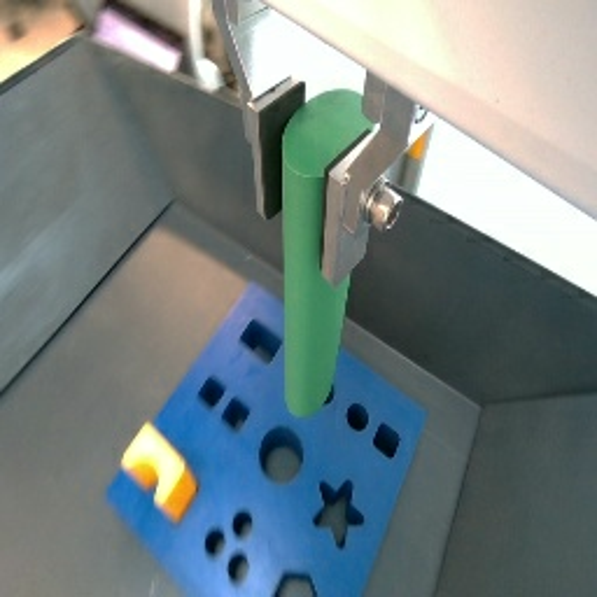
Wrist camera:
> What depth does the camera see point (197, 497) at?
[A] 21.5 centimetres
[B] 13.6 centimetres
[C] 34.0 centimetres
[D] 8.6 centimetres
[C] 34.0 centimetres
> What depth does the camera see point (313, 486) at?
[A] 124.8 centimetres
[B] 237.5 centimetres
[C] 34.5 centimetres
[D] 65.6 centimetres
[C] 34.5 centimetres
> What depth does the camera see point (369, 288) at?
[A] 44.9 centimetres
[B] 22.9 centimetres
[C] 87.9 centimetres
[A] 44.9 centimetres
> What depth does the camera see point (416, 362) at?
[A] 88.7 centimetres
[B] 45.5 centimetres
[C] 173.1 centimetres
[B] 45.5 centimetres
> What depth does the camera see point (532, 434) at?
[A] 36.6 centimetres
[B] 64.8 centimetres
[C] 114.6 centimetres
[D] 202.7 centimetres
[A] 36.6 centimetres
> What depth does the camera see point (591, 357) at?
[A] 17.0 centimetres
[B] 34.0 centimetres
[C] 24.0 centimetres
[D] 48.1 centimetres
[B] 34.0 centimetres
